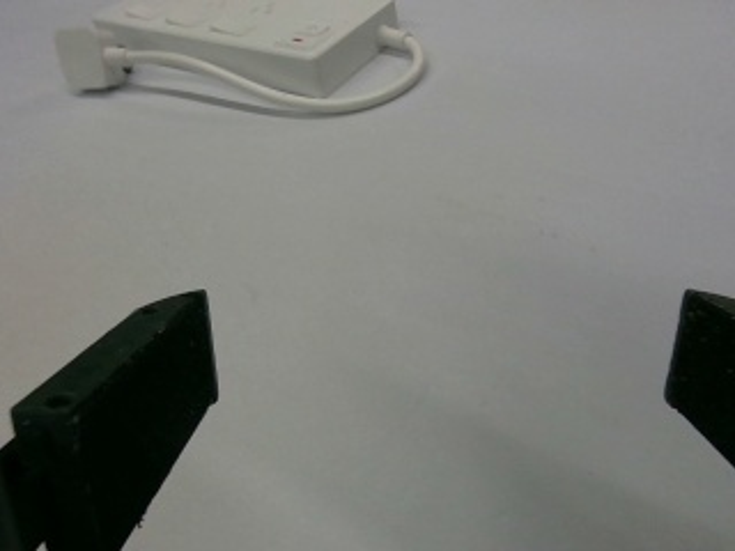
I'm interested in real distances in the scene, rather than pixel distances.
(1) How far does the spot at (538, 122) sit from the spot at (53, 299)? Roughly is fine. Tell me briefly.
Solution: 0.23 m
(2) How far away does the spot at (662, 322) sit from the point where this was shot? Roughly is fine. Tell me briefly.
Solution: Looks like 0.16 m.
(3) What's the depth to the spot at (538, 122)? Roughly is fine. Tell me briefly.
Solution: Maybe 0.24 m.
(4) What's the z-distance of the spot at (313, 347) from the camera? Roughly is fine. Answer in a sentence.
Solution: The spot at (313, 347) sits about 0.18 m away.
